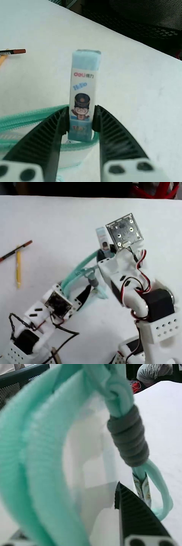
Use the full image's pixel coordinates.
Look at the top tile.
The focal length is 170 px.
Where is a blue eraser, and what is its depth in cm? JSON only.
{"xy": [84, 91], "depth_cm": 13.2}
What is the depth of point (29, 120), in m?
0.16
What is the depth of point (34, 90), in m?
0.35
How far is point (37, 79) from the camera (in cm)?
35.7
